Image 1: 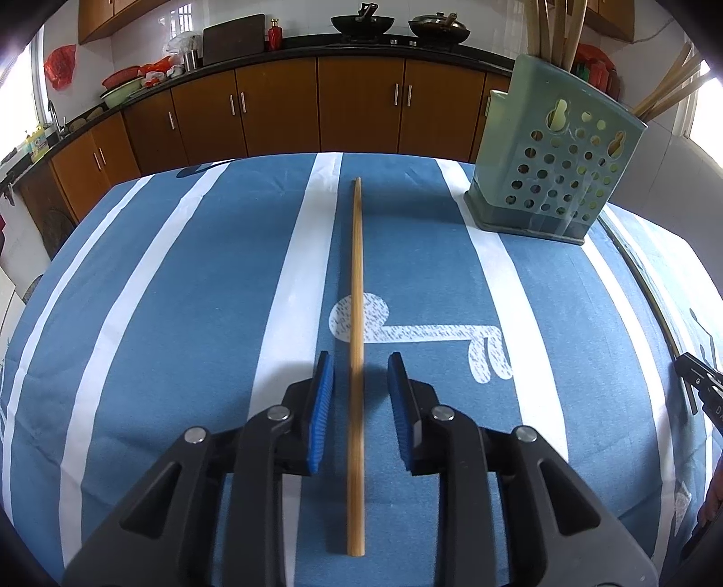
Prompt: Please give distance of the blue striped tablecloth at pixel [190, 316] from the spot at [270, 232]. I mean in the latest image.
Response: ~8.5 cm

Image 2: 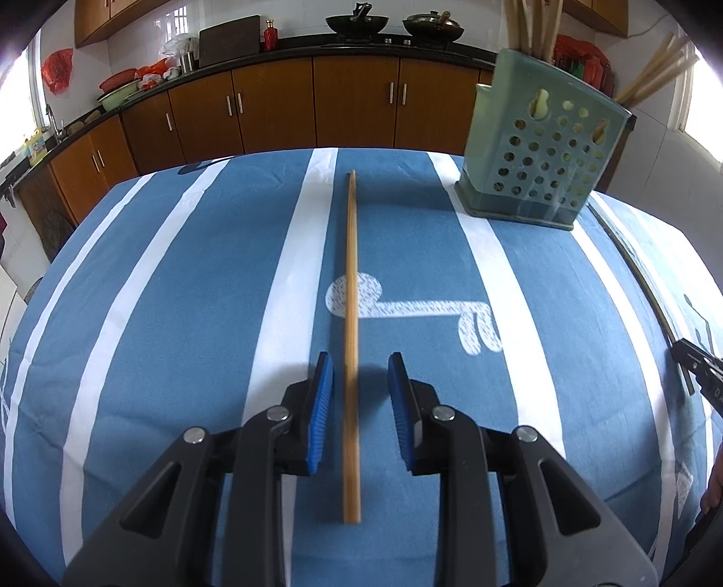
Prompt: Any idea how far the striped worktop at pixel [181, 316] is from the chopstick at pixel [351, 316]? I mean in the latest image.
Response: Looks like 10.6 cm.

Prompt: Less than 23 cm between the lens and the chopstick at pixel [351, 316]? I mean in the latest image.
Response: yes

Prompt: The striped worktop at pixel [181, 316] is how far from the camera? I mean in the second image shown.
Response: I'd say 14.5 cm.

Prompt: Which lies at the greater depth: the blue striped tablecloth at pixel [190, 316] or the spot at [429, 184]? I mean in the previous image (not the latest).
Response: Looks like the spot at [429, 184].

